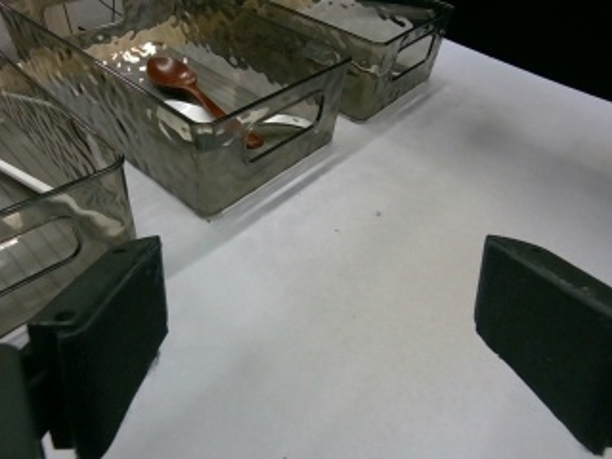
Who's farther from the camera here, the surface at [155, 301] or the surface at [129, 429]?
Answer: the surface at [129, 429]
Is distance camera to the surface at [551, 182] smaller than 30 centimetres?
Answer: no
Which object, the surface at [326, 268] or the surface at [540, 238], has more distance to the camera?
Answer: the surface at [540, 238]
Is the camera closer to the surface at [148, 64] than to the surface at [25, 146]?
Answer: no
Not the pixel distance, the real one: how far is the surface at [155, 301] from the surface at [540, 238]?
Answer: 31.0 centimetres
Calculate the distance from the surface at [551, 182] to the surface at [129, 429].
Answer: 37.3 centimetres
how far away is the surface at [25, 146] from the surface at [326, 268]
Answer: 25.2 centimetres
